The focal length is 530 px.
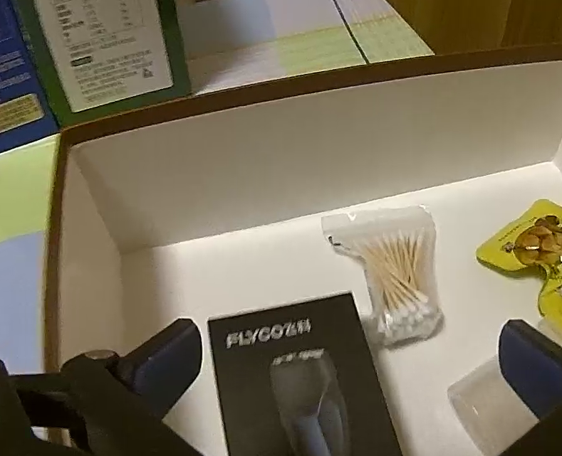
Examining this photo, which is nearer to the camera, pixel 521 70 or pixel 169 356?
pixel 169 356

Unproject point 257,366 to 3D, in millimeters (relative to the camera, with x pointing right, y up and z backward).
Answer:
(-13, -68, -256)

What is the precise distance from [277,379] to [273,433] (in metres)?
0.028

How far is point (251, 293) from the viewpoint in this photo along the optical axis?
33.1 cm

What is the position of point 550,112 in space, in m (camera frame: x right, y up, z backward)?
(0.190, 0.081, -0.336)

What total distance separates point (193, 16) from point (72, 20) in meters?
0.205

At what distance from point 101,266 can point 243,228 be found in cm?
10.3

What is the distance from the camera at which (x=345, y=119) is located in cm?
30.3

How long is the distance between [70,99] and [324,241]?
0.251 meters

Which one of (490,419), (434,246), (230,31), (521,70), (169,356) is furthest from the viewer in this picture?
(230,31)

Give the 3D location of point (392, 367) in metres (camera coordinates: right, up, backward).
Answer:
(0.062, -0.081, -0.295)

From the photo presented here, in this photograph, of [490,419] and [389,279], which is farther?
[389,279]

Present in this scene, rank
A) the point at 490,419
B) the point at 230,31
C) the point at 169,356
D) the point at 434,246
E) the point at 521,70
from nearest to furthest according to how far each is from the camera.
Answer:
the point at 169,356
the point at 490,419
the point at 521,70
the point at 434,246
the point at 230,31

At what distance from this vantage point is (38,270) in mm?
356

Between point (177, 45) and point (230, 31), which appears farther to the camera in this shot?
point (230, 31)

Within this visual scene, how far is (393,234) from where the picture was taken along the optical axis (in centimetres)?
32.8

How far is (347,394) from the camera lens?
0.243 meters

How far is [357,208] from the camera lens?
36.5 cm

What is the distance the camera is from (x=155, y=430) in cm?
7.6

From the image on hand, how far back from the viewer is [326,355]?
0.842 feet

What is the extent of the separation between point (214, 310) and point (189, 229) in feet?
0.190

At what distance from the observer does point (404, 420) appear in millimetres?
274

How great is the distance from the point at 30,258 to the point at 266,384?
0.710 ft
